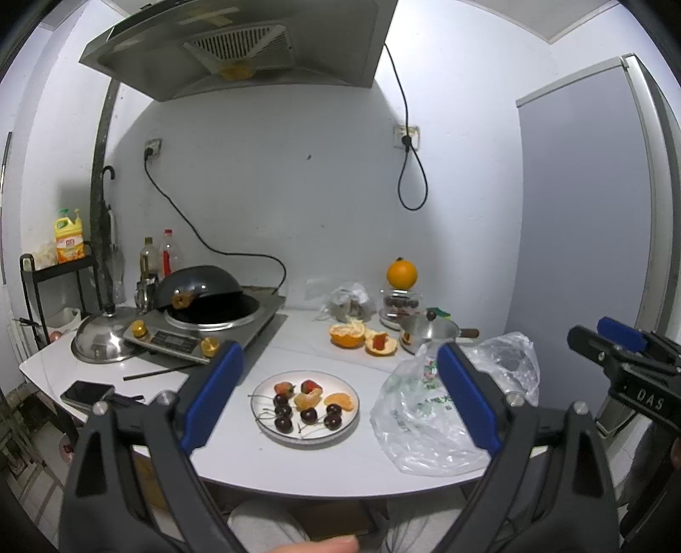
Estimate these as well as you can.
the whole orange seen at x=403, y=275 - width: 9.0 cm
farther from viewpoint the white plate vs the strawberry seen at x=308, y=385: the strawberry
